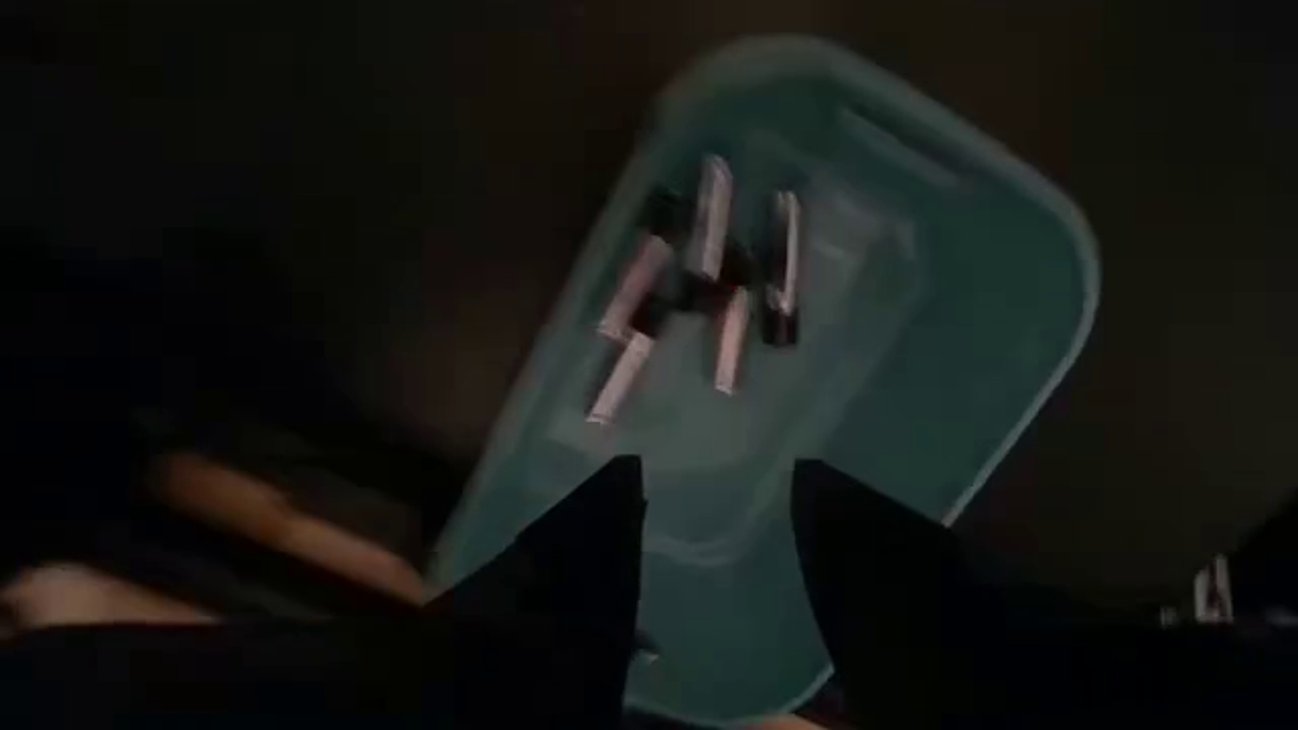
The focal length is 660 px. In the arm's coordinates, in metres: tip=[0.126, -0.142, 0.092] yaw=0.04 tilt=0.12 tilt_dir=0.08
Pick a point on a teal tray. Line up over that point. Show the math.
Teal tray: pixel (954, 305)
Where the gripper would land: (649, 330)
Offset right in the image ≈ 0.083 m
Offset up in the image ≈ 0.010 m
Image right, in the arm's axes = (cos(yaw), sin(yaw)) = (cos(0.04), sin(0.04)) = (0.999, 0.040)
Image up, in the arm's axes = (-sin(yaw), cos(yaw)) = (-0.040, 0.999)
Move = offset right × image right + offset up × image up = 0.083 × (0.999, 0.040) + 0.010 × (-0.040, 0.999) = (0.083, 0.013) m
Goal = tip + move = (0.126, -0.142) + (0.083, 0.013) = (0.209, -0.129) m
Length of the move = √(0.083² + 0.013²) = 0.084 m
Lined up before moving (within 0.02 m)? 0.084 ≥ 0.02, so no
